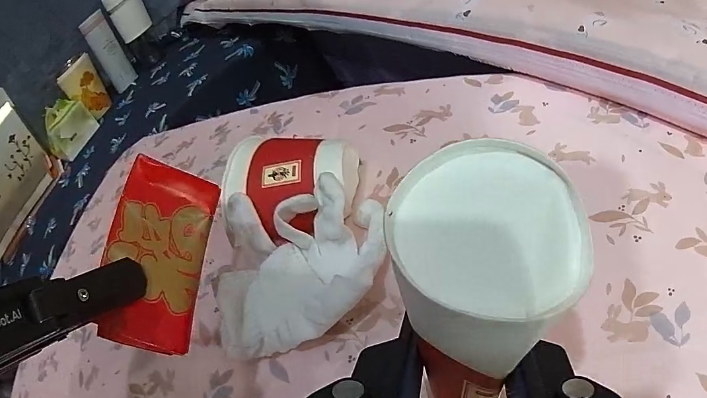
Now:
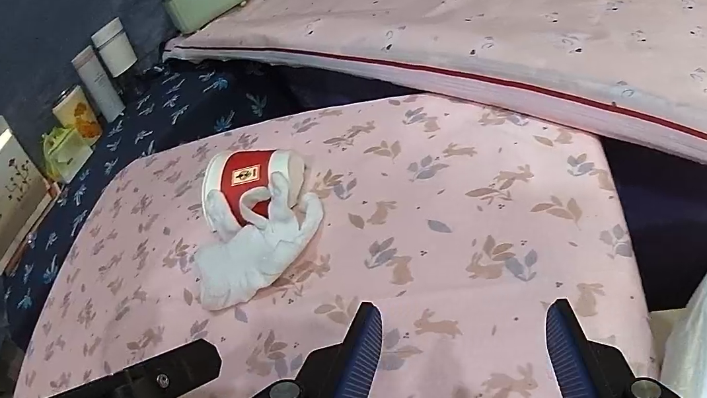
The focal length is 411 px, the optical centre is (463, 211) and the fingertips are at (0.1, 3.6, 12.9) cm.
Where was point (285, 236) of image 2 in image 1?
[340, 267]
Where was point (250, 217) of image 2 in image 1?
[288, 233]
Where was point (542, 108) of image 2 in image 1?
[667, 108]
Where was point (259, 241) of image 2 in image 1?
[303, 272]
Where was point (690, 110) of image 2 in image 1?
out of view
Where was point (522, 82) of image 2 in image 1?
[646, 73]
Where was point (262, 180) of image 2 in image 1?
[306, 184]
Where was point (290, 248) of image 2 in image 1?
[350, 289]
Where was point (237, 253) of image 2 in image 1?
[273, 289]
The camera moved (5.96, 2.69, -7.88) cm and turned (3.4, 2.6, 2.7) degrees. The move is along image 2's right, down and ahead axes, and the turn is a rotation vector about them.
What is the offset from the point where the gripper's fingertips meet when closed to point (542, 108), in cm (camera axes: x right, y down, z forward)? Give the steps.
Match in image 1: (667, 108)
Lens distortion: too large to triangulate
Depth by eye ≈ 34.1 cm
Right of the camera ≈ 6.7 cm
Down from the camera ≈ -8.9 cm
Offset = (right, down, depth) − fingertips = (6.7, -8.9, 34.1) − (0.1, 3.6, 12.9) = (6.6, -12.5, 21.2) cm
Between the fingers? no
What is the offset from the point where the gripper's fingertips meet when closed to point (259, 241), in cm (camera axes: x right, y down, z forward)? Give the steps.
Match in image 1: (303, 272)
Lens distortion: noticeable, but triangulation still works here
Corrected for the turn = (303, 272) rotated by (-3.4, -2.6, -2.7) degrees = (283, 307)
Parallax in y = 307 − 241 = 66 px
Pixels from centre = 307 − 211 = 96 px
Depth = (focal length × move down − pixels from centre × move ahead) / parallax = (411 × 2.69 − 96 × (-7.88)) / 66 = (1105.59 − (-756.48)) / 66 = 1862.07 / 66 = 28.2 cm
Right of the camera ≈ -15.4 cm
Down from the camera ≈ 2.3 cm
Offset = (right, down, depth) − fingertips = (-15.4, 2.3, 28.2) − (0.1, 3.6, 12.9) = (-15.5, -1.3, 15.3) cm
Between the fingers? no
